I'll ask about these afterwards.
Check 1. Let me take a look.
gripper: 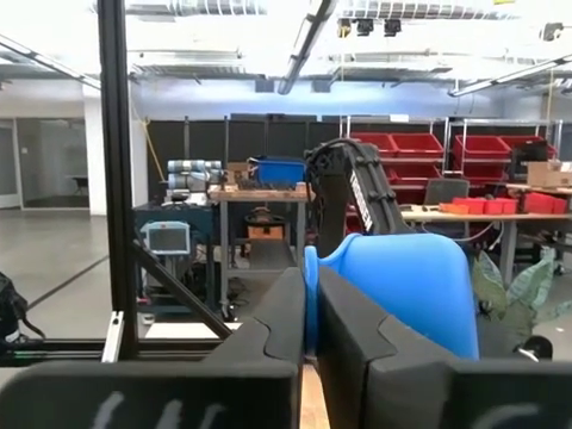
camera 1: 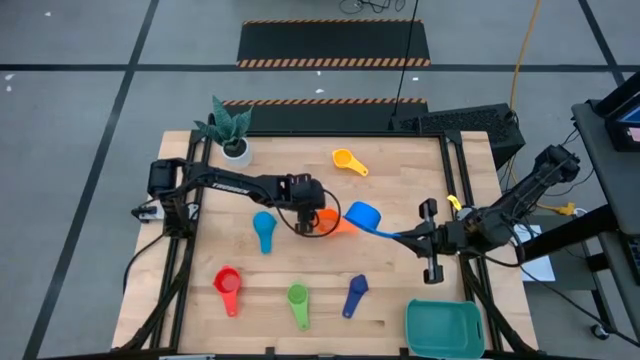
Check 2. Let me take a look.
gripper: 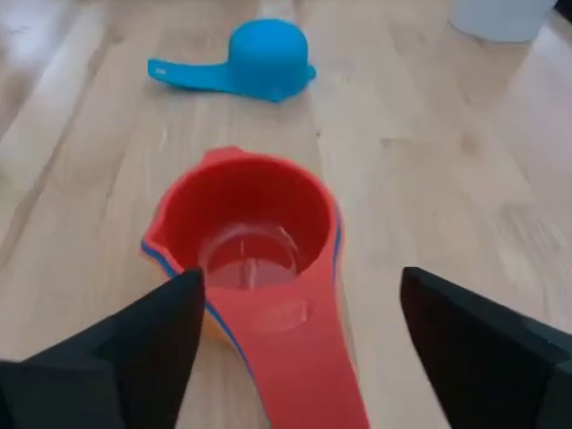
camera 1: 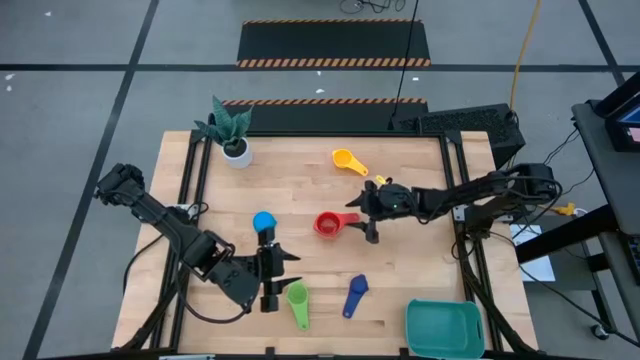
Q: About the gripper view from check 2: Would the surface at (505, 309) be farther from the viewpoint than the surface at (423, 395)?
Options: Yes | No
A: No
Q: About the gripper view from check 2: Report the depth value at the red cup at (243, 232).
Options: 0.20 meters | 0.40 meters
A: 0.20 meters
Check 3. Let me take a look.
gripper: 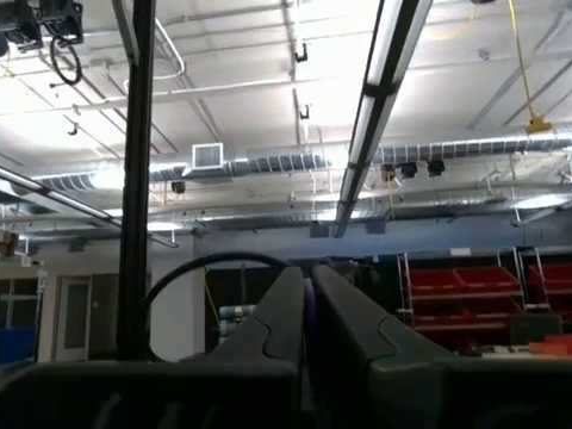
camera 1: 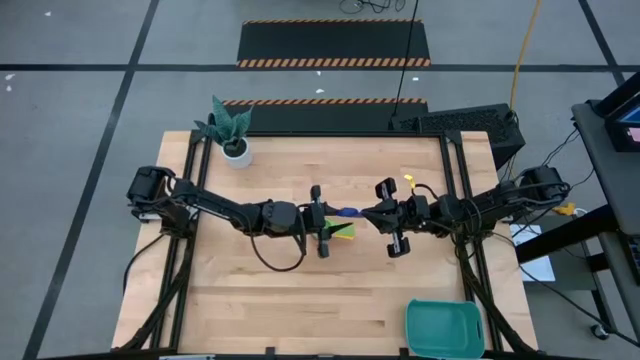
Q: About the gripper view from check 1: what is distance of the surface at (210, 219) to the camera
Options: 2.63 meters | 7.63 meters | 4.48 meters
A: 2.63 meters
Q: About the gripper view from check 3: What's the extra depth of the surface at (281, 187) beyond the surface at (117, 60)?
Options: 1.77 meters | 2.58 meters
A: 1.77 meters
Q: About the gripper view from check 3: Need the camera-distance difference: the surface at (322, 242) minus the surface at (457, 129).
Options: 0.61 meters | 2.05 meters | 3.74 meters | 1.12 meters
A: 1.12 meters
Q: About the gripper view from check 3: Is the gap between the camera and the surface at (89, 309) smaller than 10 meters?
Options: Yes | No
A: Yes
